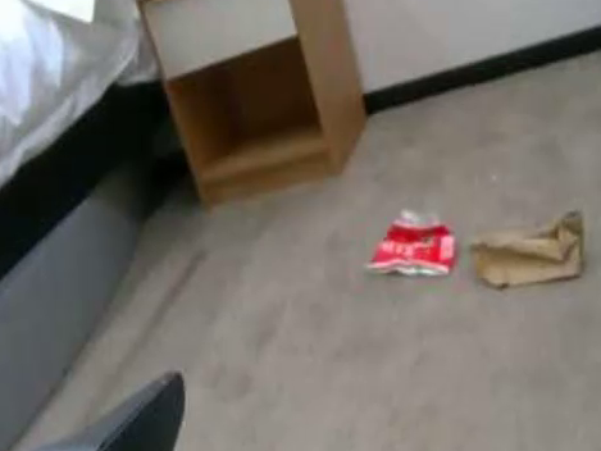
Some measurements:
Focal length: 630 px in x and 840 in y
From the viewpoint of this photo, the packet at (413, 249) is 113 centimeters away.
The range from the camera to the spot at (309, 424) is 91 centimeters.
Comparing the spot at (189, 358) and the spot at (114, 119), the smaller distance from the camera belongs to the spot at (189, 358).
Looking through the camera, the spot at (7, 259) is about 127 centimeters away.
